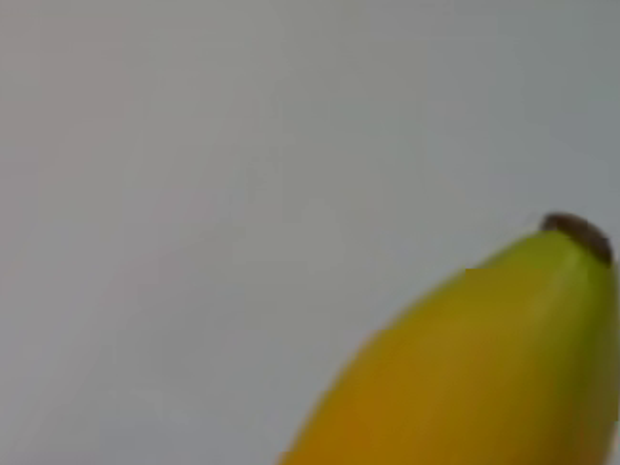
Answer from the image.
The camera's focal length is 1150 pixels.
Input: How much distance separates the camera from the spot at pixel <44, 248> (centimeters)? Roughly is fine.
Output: 39 centimeters, roughly.
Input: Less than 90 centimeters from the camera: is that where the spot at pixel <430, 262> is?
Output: Yes.
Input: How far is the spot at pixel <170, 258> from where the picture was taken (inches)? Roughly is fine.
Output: The spot at pixel <170, 258> sits about 15 inches away.
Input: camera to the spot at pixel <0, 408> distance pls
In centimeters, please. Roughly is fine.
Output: The spot at pixel <0, 408> sits about 34 centimeters away.
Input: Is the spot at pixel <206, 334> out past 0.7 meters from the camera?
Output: No.
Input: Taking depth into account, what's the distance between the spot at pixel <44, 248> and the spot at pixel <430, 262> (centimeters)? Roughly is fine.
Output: Just about 13 centimeters.
